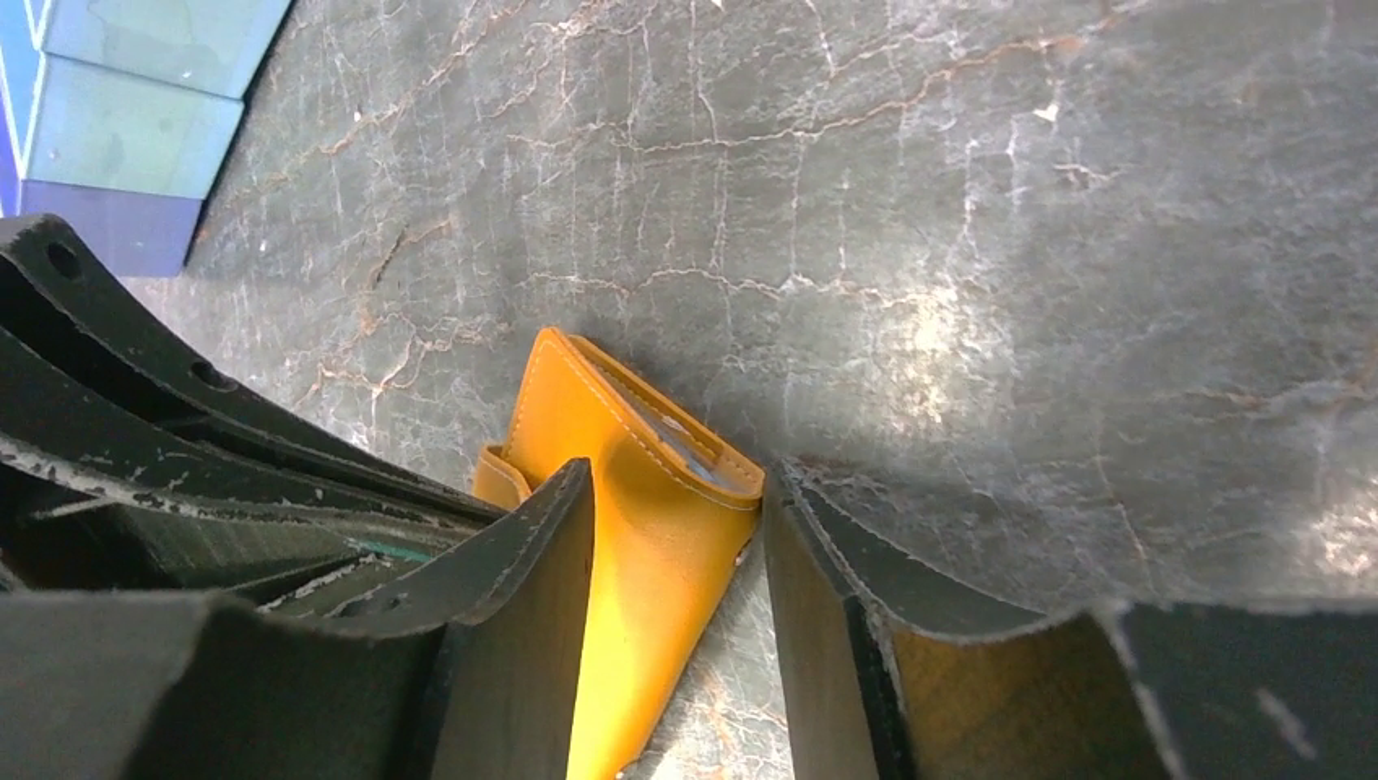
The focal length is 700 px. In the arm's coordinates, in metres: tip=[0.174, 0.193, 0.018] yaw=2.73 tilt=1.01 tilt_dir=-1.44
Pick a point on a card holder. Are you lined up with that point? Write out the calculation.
Card holder: at (676, 483)
Going straight down, the gripper lands at: (677, 471)
Offset right in the image ≈ 0.004 m
Offset up in the image ≈ -0.002 m
Image right, in the arm's axes = (cos(yaw), sin(yaw)) = (cos(2.73), sin(2.73)) = (-0.916, 0.400)
Image up, in the arm's axes = (-sin(yaw), cos(yaw)) = (-0.400, -0.916)
Move = offset right × image right + offset up × image up = 0.004 × (-0.916, 0.400) + (-0.002) × (-0.400, -0.916) = (-0.003, 0.003) m
Target = tip + move = (0.174, 0.193) + (-0.003, 0.003) = (0.171, 0.196) m
Distance to move = √((-0.003)² + 0.003²) = 0.004 m
Lined up (within 0.02 m)? 0.004 < 0.02, so yes
